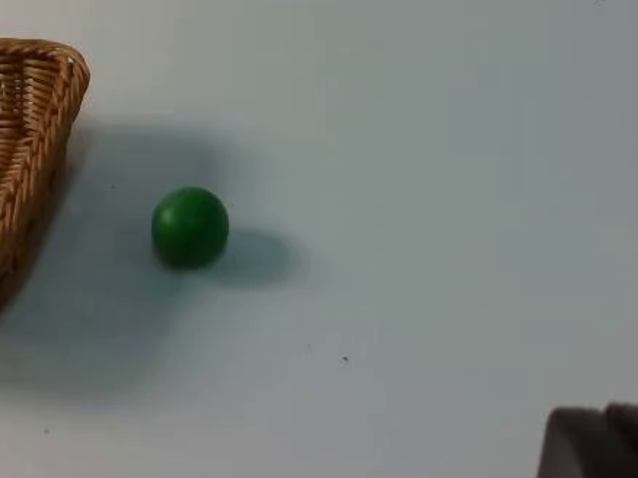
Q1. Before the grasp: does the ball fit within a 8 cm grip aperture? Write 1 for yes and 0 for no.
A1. 1

